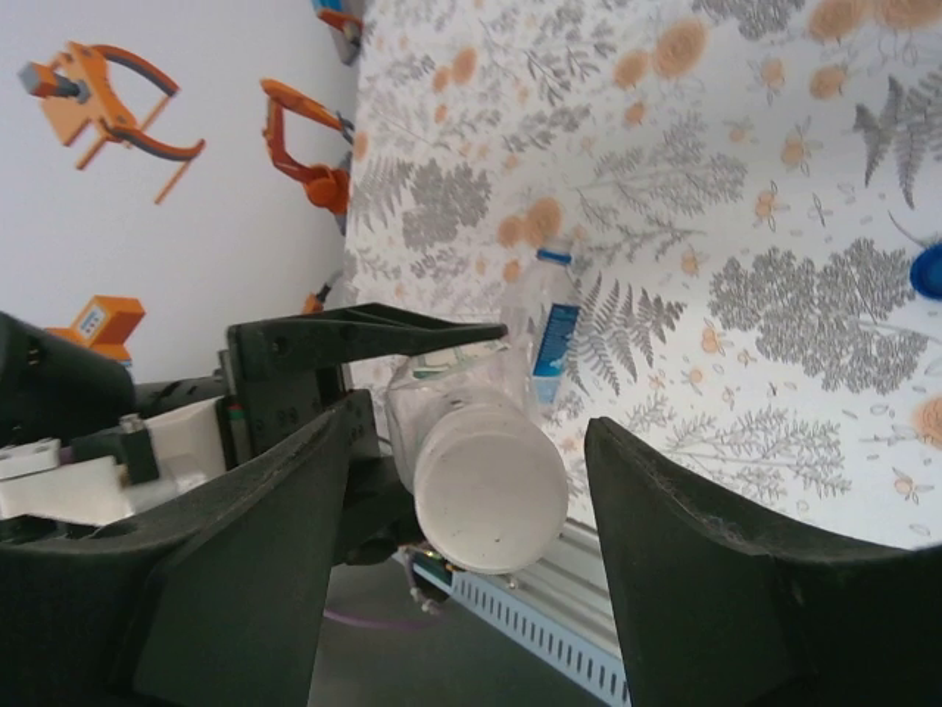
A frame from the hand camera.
The side-to-side move that centers the gripper on the small blue bottle cap at <920, 276> is 24.5 centimeters to the right.
In the gripper's forward direction, the gap from the tips to the small blue bottle cap at <920, 276> measures 15.3 centimeters.
